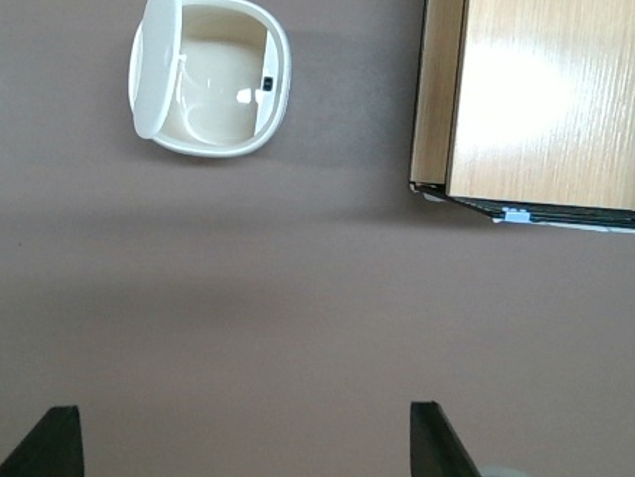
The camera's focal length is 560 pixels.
Q: Distance of pixel (58, 148) relative to pixel (332, 245)?
[A] 94 mm [B] 314 mm [C] 574 mm [D] 172 mm
A: [B] 314 mm
Q: Distance of pixel (345, 443) relative to pixel (12, 208)?
[A] 144 mm [B] 453 mm [C] 211 mm [D] 309 mm
A: [B] 453 mm
Q: Distance of pixel (332, 0) relative to pixel (329, 106)?
[A] 109 mm [B] 72 mm [C] 48 mm [D] 163 mm
A: [A] 109 mm
Q: Tell me the distance between the camera and pixel (332, 245).
[A] 421 mm [B] 609 mm
A: [B] 609 mm
Q: Along the viewing direction, how far away is pixel (204, 49)?
[A] 123 mm [B] 58 mm [C] 555 mm [D] 262 mm
A: [C] 555 mm
